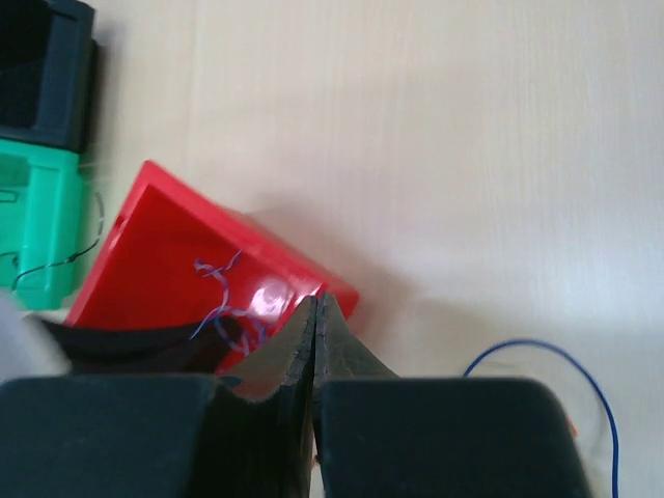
Operator: Camera distance of the spot at pixel (72, 140)?
Robot: 30.6 cm
Operator: Work out how far the spot at pixel (317, 302) is from the camera's viewpoint.
Robot: 13.4 cm
Operator: camera to the spot at pixel (38, 274) longer than camera to the spot at pixel (578, 275)? Reply YES or NO.
Robot: YES
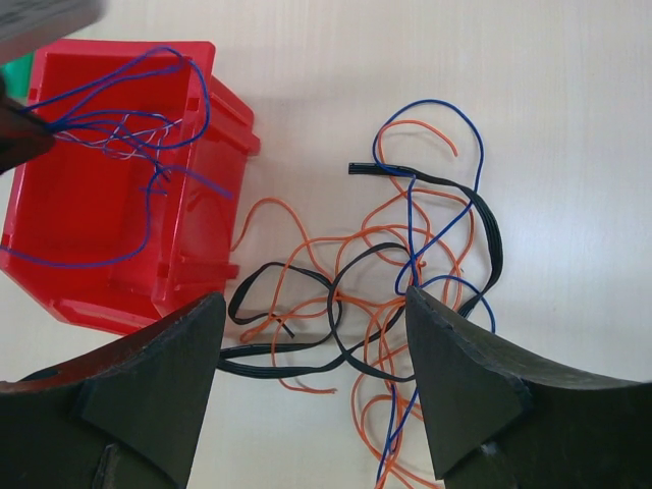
Operator: Camera distance of the spot at pixel (451, 64)?
Robot: 25.3 cm
Operator: Work out how far the spot at pixel (414, 188) is from the camera's viewpoint.
Robot: 25.3 cm
Operator: camera to the spot at pixel (474, 230) longer than camera to the spot at pixel (68, 333)? Reply YES or NO.
Robot: NO
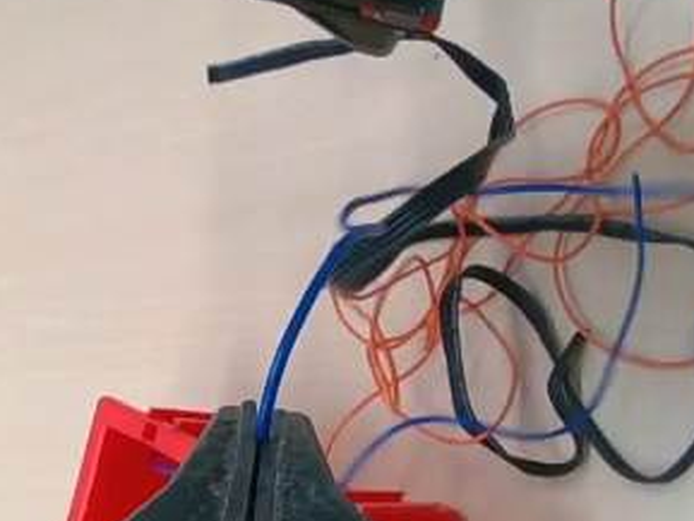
Operator: Camera distance of the spot at pixel (20, 102)?
Robot: 58.5 cm
Operator: Work out how far the spot at pixel (258, 474) is from the camera's viewpoint.
Robot: 11.0 cm
Operator: camera to the spot at pixel (642, 286) longer than camera to the spot at pixel (85, 56)? Reply YES or NO.
Robot: NO
